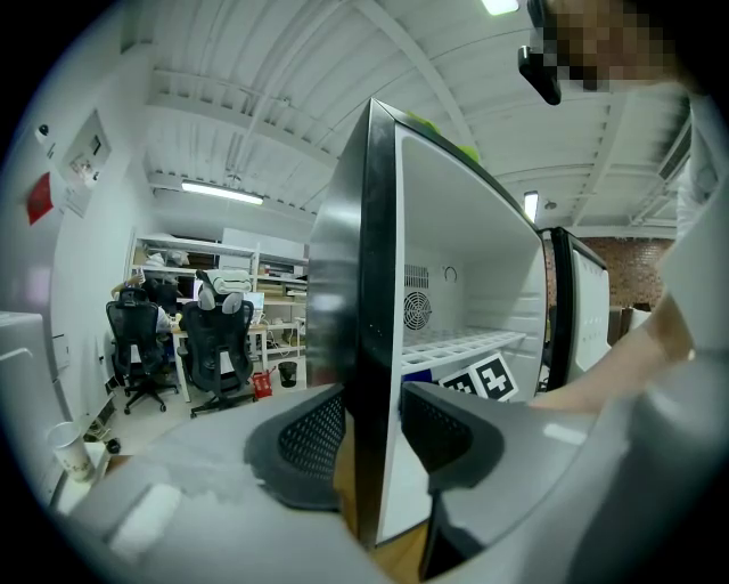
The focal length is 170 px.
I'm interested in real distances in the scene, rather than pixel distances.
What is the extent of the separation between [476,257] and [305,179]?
9.545 feet

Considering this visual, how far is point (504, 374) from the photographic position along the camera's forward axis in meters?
0.201

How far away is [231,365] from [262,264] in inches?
94.29

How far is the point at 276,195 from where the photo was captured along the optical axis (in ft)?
8.745

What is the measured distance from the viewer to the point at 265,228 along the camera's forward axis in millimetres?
3407

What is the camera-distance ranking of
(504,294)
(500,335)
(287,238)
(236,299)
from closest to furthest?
1. (500,335)
2. (504,294)
3. (236,299)
4. (287,238)

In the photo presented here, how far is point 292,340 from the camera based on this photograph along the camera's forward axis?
315.8cm

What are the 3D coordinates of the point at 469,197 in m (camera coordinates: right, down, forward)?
(0.120, -0.120, 0.175)

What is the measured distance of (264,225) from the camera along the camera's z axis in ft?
10.834

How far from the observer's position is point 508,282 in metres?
0.327

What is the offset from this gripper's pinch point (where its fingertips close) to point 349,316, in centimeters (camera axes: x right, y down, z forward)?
(-2.1, -4.1, -0.8)

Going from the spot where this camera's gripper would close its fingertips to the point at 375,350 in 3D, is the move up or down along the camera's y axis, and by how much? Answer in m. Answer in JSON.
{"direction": "up", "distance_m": 0.025}

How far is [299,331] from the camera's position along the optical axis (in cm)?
317.9

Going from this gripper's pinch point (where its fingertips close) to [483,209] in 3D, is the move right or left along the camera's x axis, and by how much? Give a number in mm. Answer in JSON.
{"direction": "right", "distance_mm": 144}

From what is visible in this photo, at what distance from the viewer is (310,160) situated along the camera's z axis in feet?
5.679

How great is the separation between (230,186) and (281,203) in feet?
3.330

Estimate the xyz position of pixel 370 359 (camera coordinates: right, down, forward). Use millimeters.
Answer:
(0, 36, 95)

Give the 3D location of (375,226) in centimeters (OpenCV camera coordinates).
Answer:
(0.3, -4.2, 9.8)

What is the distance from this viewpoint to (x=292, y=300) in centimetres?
306.6

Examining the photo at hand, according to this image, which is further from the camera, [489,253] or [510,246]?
[489,253]

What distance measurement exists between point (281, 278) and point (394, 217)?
3297 millimetres

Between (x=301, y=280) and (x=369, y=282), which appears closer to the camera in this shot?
(x=369, y=282)

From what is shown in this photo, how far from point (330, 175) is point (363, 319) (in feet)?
9.442

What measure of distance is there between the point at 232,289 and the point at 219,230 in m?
3.584

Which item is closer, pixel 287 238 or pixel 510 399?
pixel 510 399

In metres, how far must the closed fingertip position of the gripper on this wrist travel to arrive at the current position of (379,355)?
0.031

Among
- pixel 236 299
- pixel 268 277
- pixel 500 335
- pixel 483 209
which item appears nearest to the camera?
pixel 483 209
